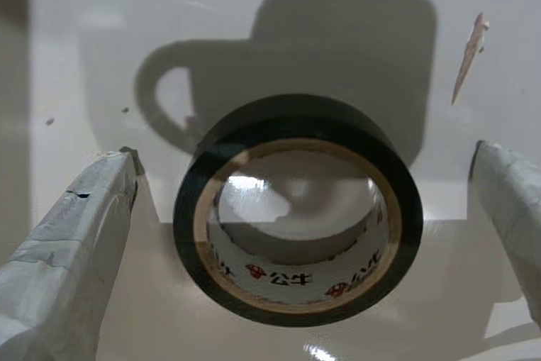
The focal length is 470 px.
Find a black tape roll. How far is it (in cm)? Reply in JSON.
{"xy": [289, 121], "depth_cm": 11.7}
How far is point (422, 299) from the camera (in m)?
0.16
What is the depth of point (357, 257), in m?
0.14
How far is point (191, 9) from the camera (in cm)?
11.3
